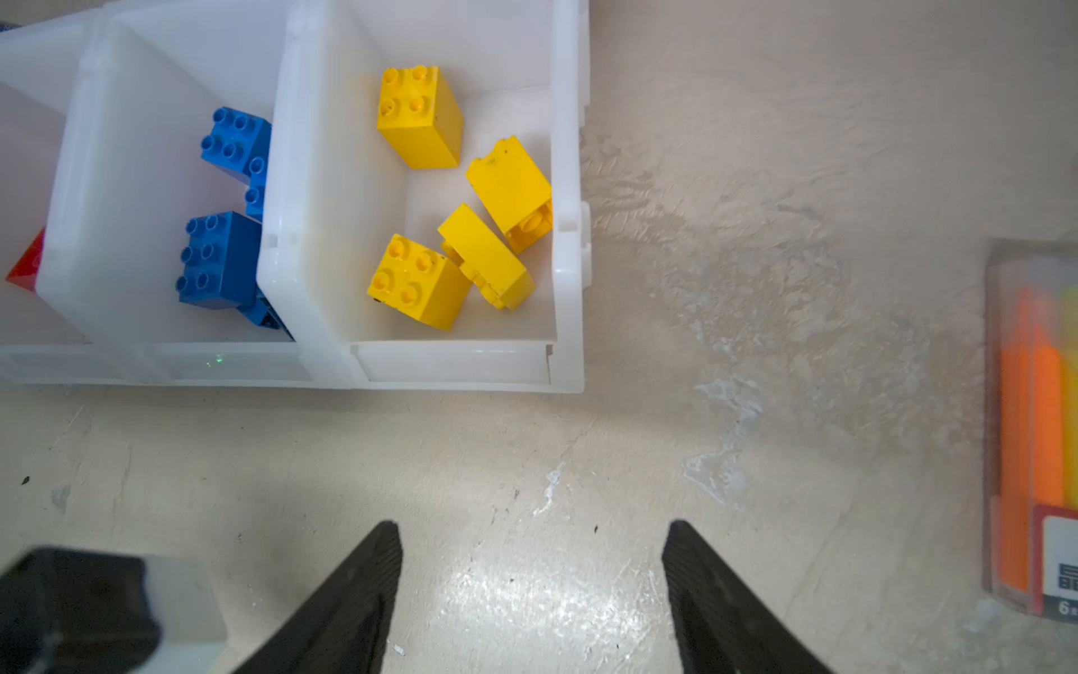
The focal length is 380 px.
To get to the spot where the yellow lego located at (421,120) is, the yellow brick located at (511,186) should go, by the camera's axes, 4.6 cm to the left, 3.4 cm up and 0.7 cm forward.
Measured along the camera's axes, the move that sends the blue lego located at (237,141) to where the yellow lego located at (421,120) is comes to 11.0 cm to the right, 0.1 cm up and 1.9 cm back.
